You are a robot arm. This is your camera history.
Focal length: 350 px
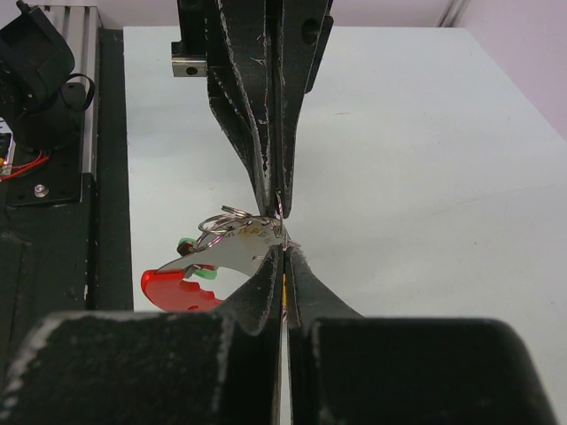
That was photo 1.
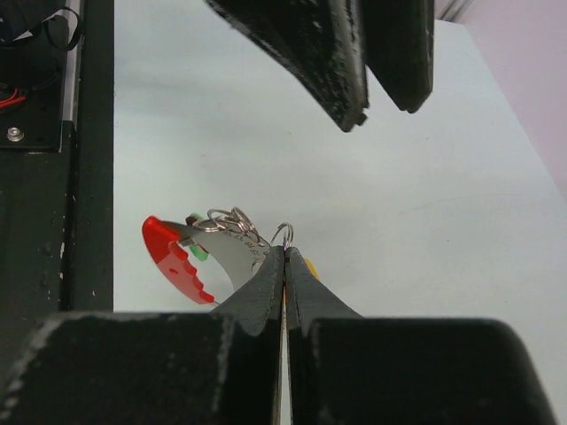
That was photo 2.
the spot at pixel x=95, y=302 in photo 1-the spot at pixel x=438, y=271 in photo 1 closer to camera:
spot at pixel x=95, y=302 in photo 1
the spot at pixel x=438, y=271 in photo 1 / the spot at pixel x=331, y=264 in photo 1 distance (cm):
13.1
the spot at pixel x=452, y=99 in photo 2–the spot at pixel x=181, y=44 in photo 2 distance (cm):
46.1
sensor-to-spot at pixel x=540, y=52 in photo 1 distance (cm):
59.8
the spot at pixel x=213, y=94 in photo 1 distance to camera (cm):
19.3
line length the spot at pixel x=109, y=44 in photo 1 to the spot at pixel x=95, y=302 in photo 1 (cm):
43.3
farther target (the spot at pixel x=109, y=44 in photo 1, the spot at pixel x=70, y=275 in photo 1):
spot at pixel x=109, y=44 in photo 1
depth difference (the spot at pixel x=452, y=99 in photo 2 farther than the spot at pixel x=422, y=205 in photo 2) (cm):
13.1
